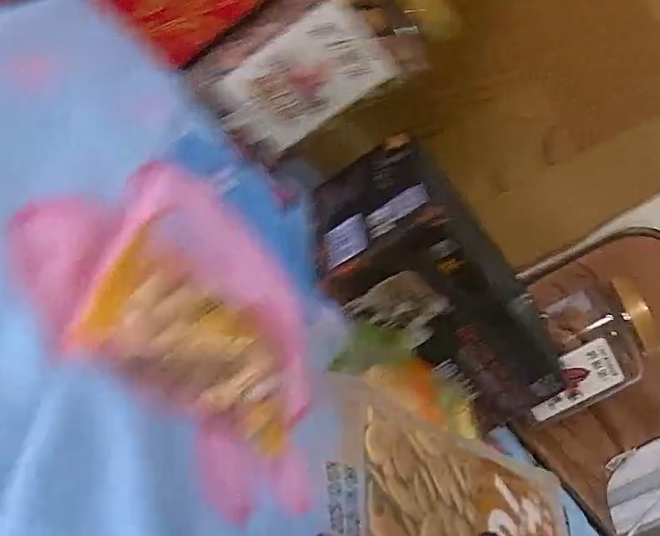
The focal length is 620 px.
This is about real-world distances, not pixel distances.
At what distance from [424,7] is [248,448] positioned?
10.37 inches

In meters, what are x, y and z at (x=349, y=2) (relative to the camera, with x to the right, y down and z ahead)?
(0.006, -0.151, 0.327)

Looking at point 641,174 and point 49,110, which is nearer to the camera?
point 49,110

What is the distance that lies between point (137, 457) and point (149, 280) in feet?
0.214

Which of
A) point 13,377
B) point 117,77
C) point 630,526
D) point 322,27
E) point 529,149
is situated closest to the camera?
point 13,377

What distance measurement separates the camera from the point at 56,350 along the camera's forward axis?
0.173m

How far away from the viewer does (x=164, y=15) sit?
0.332 meters

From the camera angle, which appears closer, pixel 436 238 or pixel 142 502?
pixel 142 502

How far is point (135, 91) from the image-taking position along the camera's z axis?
0.295 meters

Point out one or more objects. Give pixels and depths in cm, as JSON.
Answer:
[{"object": "nut jar", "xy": [316, 67], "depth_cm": 34.7}, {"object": "black box", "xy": [417, 268], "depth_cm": 34.6}]

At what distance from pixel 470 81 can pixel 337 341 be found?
0.904 feet

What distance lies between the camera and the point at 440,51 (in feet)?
1.561

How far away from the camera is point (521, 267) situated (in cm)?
60.5

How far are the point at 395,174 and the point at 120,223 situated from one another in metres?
0.190

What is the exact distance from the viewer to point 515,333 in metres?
0.384

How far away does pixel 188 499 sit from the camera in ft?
0.602

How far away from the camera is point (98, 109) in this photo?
0.851 feet

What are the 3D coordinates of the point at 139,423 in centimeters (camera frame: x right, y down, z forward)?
(-6.1, 4.6, 18.5)
